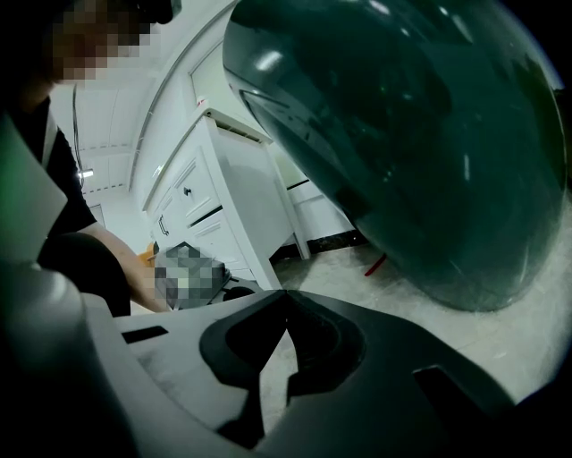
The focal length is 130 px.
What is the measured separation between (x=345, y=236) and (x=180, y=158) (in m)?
0.916

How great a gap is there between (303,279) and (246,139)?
763 mm

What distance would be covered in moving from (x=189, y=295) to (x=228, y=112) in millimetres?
609

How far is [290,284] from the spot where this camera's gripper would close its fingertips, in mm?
592

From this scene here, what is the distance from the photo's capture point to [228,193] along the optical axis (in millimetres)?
390

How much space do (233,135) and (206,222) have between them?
0.404 meters

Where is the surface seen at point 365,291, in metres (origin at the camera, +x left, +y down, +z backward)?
(-0.276, 0.230, -0.408)

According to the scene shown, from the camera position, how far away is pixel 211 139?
360 mm

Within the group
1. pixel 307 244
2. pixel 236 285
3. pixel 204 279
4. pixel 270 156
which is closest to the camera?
pixel 204 279

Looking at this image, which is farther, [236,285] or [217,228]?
[217,228]

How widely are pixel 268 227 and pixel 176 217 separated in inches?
19.21

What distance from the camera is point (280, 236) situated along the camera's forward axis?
665mm

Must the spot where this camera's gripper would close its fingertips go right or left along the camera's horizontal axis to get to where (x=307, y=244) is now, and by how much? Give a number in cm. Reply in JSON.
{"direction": "right", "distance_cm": 14.2}

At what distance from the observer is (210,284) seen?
0.586ft

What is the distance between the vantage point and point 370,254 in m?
0.607

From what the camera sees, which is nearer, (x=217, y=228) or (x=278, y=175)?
(x=217, y=228)

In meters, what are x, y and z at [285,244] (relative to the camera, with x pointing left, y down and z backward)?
(0.013, 0.135, -0.946)

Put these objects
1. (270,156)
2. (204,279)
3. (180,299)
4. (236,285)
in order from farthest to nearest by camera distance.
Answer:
(270,156)
(236,285)
(204,279)
(180,299)

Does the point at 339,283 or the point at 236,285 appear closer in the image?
the point at 236,285

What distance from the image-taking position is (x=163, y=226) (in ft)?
2.300

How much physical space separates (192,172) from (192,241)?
32.6cm

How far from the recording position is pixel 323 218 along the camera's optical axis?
787 millimetres

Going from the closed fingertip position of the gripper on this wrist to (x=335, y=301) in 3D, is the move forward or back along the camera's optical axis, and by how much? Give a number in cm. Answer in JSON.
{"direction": "back", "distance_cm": 2.5}

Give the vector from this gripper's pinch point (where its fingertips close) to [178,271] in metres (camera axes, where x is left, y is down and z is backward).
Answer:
(0.138, 0.008, -0.039)

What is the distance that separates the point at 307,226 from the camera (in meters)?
0.844

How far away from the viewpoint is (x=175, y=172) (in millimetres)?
478

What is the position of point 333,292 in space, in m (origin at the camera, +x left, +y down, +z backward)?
(-0.178, 0.258, -0.471)
